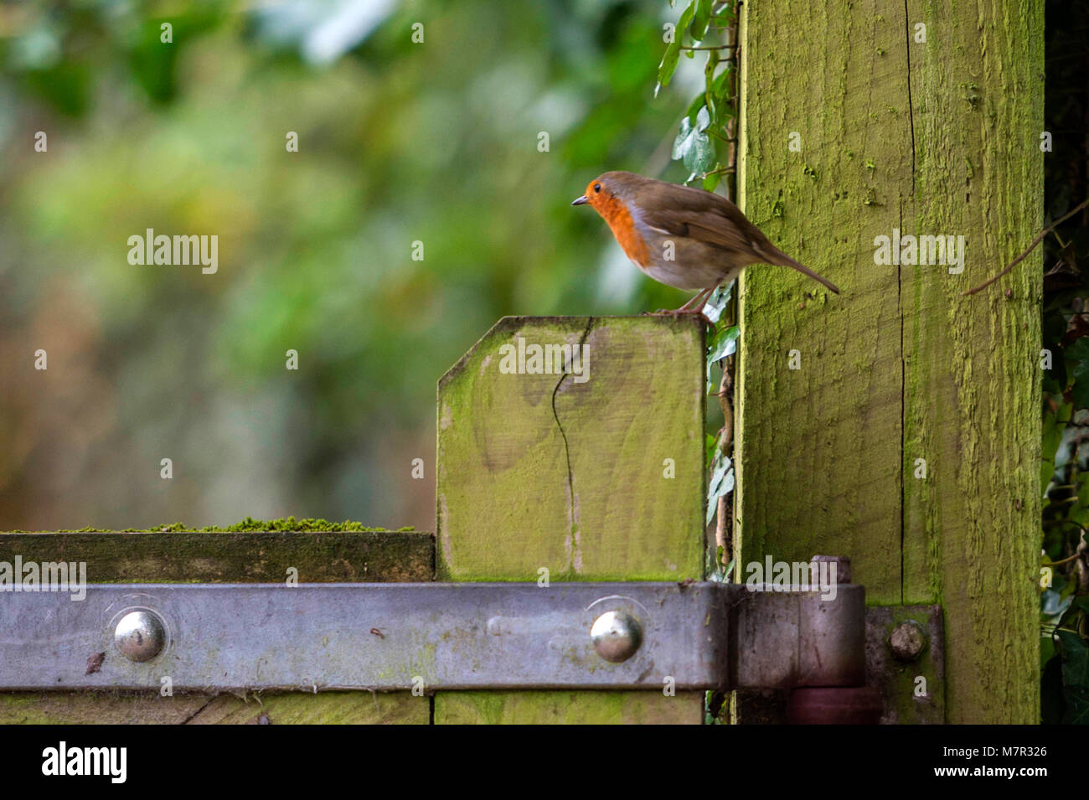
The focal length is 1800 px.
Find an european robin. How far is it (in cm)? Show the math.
Location: (682, 233)
Edges: (586, 193), (838, 291)
Span in pixels = √((838 − 586)² + (291 − 193)²) = 270 px
True span ≈ 13.3 cm
Distance = focal length × true span / span in pixels = 1800 × 13.3 / 270 = 88.7 cm
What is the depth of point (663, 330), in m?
0.639
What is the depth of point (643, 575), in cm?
63.2
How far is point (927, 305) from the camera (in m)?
0.710
